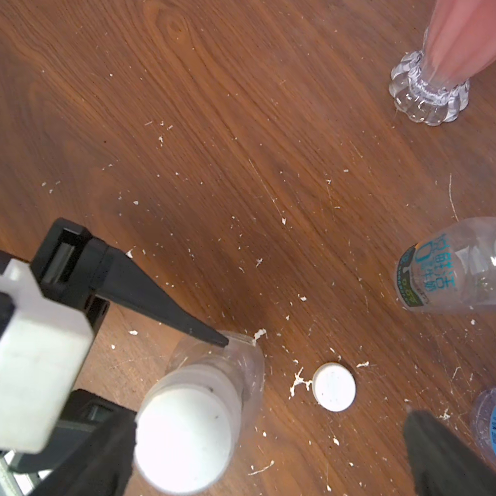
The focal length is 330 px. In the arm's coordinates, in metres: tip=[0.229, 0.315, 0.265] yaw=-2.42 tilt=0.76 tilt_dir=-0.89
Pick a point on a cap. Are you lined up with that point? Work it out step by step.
Cap: at (184, 433)
Going straight down, the gripper lands at: (247, 372)
Error right in the picture ≈ -0.028 m
Error up in the picture ≈ -0.009 m
Picture right, in the arm's axes = (cos(yaw), sin(yaw)) = (cos(-2.42), sin(-2.42)) = (-0.751, -0.661)
Picture up, in the arm's axes = (-sin(yaw), cos(yaw)) = (0.661, -0.751)
Move = error right × picture right + error up × picture up = -0.028 × (-0.751, -0.661) + (-0.009) × (0.661, -0.751) = (0.015, 0.025) m
New position = tip + move = (0.229, 0.315) + (0.015, 0.025) = (0.244, 0.340) m
Distance to move = √(0.015² + 0.025²) = 0.029 m
Lined up (within 0.02 m)? 0.029 ≥ 0.02, so no
